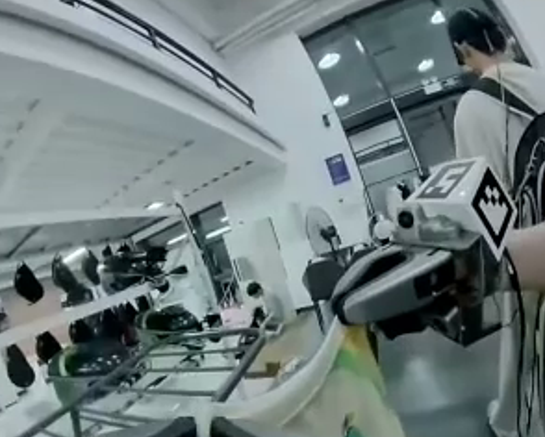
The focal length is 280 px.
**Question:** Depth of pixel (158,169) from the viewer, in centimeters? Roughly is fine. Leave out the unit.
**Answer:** 368

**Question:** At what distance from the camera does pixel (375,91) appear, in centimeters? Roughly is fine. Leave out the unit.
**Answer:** 495

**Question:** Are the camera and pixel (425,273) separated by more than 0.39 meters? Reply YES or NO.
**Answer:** NO.

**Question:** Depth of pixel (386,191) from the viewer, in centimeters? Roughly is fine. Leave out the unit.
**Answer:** 476

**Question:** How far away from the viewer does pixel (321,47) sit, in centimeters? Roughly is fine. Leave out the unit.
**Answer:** 522

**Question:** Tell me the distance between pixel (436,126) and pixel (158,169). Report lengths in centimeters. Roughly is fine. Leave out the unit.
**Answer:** 450

